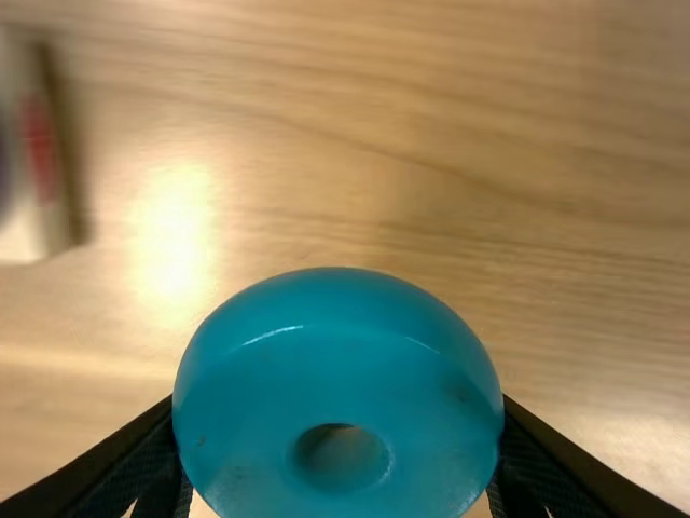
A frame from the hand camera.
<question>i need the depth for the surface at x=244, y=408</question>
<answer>7.2 centimetres or so.</answer>
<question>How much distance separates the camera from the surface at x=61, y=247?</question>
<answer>The surface at x=61, y=247 sits about 17.4 centimetres away.</answer>
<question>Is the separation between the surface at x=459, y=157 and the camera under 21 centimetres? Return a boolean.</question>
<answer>True</answer>
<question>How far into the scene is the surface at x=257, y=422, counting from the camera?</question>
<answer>That's 7.3 centimetres.</answer>
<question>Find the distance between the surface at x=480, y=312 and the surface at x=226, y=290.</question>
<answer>~10.7 centimetres</answer>
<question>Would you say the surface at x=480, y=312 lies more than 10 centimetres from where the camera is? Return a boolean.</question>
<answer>True</answer>
